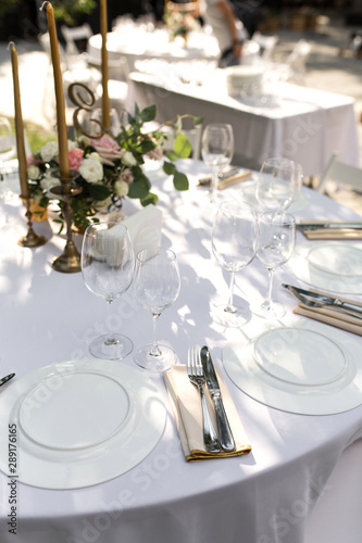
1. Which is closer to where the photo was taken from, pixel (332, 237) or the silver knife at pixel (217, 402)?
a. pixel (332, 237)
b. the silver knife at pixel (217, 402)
b. the silver knife at pixel (217, 402)
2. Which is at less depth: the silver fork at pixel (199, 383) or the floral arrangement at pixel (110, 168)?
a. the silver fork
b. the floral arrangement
a. the silver fork
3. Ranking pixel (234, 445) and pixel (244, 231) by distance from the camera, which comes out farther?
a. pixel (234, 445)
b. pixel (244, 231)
b. pixel (244, 231)
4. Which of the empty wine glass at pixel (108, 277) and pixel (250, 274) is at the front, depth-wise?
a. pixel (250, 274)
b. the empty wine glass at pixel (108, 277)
b. the empty wine glass at pixel (108, 277)
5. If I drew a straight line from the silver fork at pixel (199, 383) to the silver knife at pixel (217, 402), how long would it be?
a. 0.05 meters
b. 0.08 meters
a. 0.05 meters
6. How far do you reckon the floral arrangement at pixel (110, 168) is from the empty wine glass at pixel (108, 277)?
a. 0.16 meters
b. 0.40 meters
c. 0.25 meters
b. 0.40 meters
